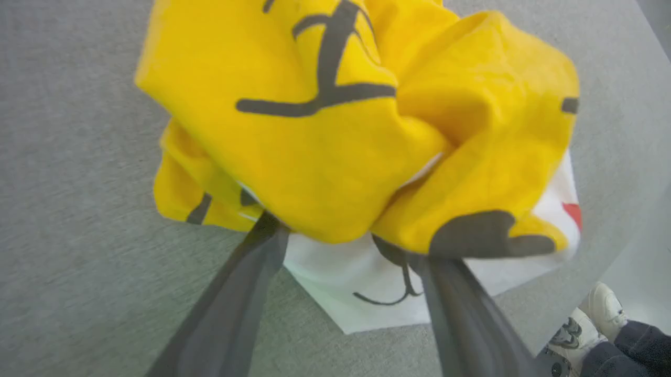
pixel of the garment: 324,157
